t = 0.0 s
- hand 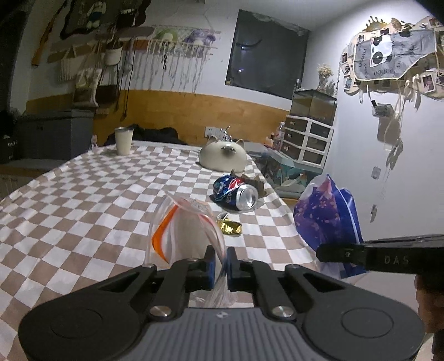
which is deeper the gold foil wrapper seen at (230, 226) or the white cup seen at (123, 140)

The white cup, I'd say.

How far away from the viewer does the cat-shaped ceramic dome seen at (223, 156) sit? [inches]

Its depth is about 27.8 inches.

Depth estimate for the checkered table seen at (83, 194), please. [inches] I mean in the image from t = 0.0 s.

15.8 inches or so.

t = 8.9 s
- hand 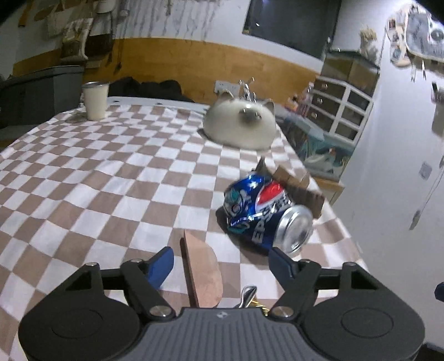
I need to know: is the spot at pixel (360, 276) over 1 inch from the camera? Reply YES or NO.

YES

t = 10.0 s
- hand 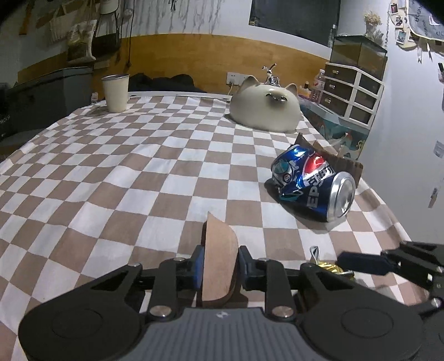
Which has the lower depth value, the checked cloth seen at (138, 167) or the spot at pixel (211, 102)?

I'd say the checked cloth seen at (138, 167).

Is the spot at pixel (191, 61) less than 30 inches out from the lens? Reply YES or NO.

NO

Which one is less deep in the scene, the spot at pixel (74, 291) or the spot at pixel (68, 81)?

The spot at pixel (74, 291) is closest.

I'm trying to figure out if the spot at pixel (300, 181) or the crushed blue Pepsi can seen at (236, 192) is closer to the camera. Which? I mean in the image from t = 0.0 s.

The crushed blue Pepsi can seen at (236, 192), by the look of it.

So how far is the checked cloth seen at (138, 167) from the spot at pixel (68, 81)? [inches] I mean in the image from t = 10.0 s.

Somewhere around 49.1 inches.

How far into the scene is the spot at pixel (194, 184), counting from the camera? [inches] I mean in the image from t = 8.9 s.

That's 11.8 inches.

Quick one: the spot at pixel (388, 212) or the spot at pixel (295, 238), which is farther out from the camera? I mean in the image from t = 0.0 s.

That would be the spot at pixel (388, 212).

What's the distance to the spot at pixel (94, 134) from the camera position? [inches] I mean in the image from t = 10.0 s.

Depth: 13.6 inches.

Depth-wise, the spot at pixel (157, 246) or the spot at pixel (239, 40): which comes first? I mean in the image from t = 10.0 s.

The spot at pixel (157, 246) sits closer.

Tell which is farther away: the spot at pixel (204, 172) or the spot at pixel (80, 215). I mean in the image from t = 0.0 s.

The spot at pixel (204, 172) is farther.

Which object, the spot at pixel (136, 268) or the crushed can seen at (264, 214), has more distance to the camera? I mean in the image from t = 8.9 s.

My answer is the crushed can seen at (264, 214).

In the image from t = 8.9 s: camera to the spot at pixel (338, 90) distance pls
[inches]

That's 30.8 inches.

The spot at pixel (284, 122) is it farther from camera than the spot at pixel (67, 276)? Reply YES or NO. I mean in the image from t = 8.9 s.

YES

